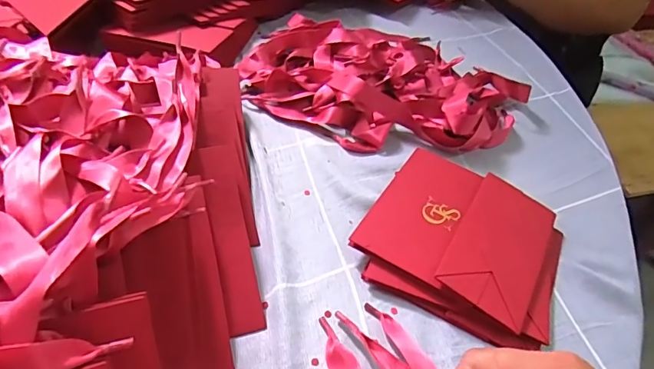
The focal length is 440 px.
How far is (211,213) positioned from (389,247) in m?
0.138

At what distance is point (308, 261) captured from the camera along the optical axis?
35.9 cm

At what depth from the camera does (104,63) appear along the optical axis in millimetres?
426

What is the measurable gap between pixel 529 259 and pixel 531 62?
15.11 inches

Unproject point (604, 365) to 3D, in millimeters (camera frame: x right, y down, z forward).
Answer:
(200, 130, 320)

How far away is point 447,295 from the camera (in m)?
0.323

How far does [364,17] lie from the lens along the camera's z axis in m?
0.683

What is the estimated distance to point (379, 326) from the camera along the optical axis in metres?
0.323

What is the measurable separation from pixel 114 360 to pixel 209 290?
0.283 ft

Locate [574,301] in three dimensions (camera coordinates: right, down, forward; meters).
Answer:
(0.197, 0.093, 0.353)

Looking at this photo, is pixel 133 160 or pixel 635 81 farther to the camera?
pixel 635 81

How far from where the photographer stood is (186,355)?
265mm

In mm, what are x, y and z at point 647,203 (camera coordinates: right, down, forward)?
(1006, 59, 1391)

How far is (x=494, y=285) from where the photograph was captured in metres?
0.331

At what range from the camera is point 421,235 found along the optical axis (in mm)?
361

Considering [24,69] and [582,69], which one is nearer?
[24,69]

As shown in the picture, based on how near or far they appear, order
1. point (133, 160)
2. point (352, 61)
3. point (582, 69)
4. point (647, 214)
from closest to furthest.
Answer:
point (133, 160) < point (352, 61) < point (582, 69) < point (647, 214)

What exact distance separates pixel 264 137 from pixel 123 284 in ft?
0.796

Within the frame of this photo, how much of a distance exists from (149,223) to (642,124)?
1315 millimetres

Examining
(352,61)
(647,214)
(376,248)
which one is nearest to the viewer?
(376,248)

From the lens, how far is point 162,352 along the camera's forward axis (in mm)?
253

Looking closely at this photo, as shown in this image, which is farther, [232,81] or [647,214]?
[647,214]

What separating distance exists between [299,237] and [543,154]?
0.946 feet
